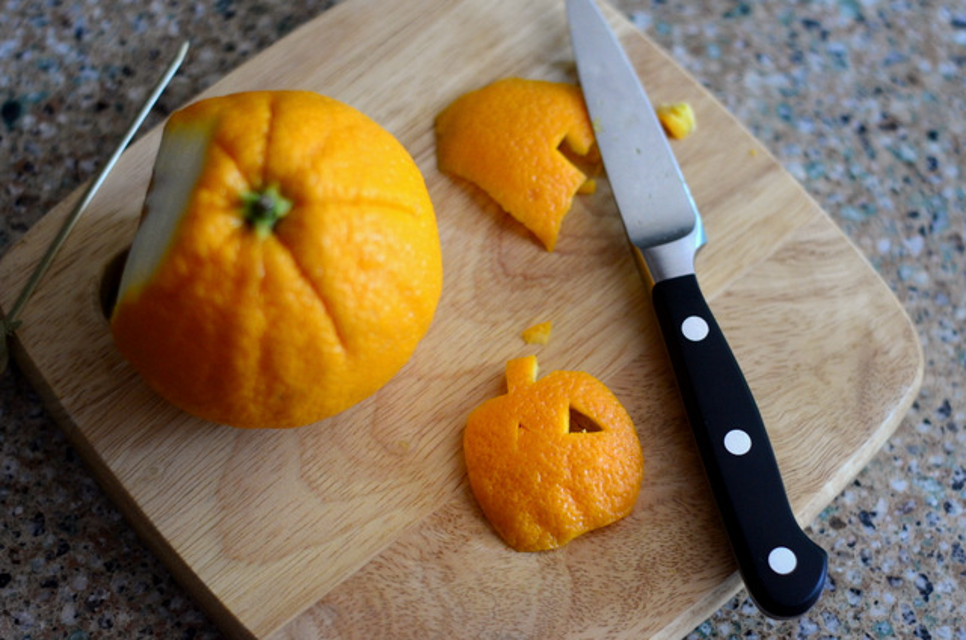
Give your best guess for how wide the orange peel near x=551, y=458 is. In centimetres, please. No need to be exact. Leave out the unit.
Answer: 5
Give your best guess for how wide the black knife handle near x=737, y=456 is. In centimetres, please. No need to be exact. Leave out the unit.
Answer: 2
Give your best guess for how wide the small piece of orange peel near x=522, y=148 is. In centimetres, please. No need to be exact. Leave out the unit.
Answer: 4
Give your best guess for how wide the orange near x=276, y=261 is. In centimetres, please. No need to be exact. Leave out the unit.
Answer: 8
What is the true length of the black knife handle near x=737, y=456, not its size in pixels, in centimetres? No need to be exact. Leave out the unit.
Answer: 10
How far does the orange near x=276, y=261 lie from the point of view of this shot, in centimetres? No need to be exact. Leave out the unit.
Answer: 32
